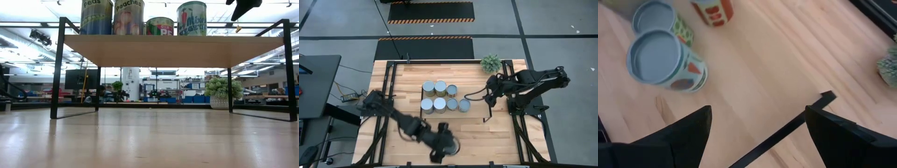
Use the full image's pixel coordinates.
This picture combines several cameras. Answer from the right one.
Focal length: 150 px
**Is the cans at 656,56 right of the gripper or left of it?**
Left.

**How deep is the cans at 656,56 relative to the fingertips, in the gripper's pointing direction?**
0.073 m more.

